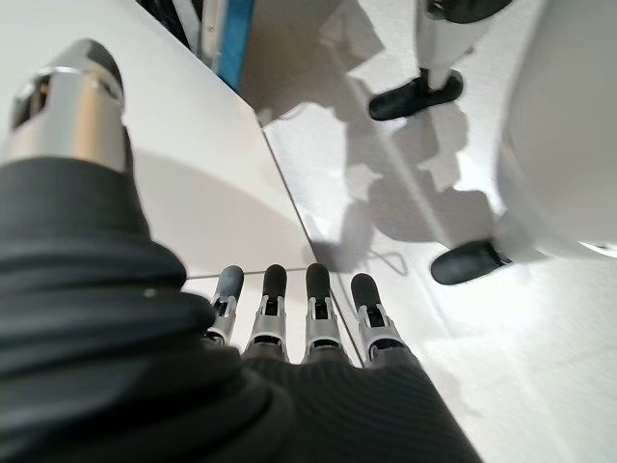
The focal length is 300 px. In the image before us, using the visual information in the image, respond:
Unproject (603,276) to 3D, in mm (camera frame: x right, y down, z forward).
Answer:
(488, 96, 480)

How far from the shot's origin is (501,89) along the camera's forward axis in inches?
23.00

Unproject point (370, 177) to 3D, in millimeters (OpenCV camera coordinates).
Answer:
(170, -74, 619)

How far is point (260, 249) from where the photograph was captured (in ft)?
1.30

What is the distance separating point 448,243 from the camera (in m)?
0.55

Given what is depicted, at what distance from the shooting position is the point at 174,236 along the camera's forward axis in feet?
0.88

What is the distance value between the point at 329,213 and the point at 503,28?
1.629 ft

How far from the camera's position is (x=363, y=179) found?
24.48 inches

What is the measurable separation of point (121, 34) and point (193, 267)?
0.960 ft

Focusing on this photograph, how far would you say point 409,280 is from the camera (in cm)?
55.5

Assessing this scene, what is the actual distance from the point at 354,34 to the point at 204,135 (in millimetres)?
499

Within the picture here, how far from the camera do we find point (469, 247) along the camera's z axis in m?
0.53

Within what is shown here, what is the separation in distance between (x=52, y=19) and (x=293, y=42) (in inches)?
22.98

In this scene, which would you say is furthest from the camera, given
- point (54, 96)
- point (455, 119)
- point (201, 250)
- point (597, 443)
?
point (455, 119)

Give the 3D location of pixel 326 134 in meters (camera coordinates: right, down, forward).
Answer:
(0.086, -0.176, 0.671)

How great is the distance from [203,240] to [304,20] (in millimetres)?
690

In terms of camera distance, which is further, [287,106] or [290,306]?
[287,106]

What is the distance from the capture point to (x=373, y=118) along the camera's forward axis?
0.63 metres

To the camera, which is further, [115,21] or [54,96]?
[115,21]

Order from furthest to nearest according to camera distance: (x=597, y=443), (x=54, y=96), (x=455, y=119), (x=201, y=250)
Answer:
(x=455, y=119) > (x=597, y=443) > (x=201, y=250) > (x=54, y=96)

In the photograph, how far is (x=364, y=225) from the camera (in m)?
0.60

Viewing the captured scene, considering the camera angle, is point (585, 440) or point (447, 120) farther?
point (447, 120)
